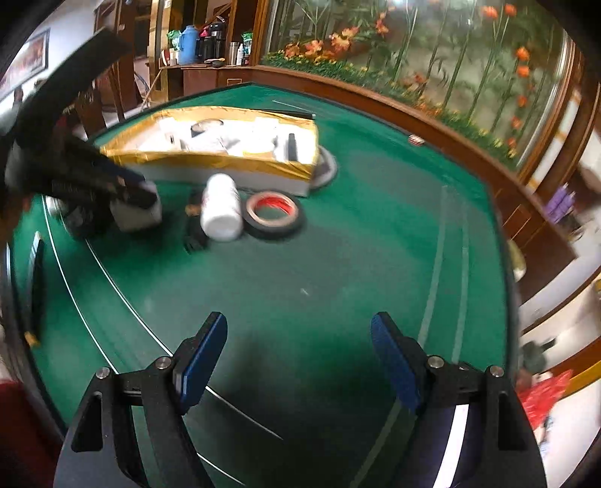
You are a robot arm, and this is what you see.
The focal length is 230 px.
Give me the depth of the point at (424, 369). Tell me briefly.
Looks like 6.6 cm.

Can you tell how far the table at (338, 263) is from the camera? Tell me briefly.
22.2 cm, roughly.

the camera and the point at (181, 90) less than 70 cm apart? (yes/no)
No.

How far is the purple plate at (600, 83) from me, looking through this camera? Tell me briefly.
I'd need a view that shows the purple plate, and this one doesn't.

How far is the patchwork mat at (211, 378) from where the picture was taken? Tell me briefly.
This photo doesn't show any patchwork mat.

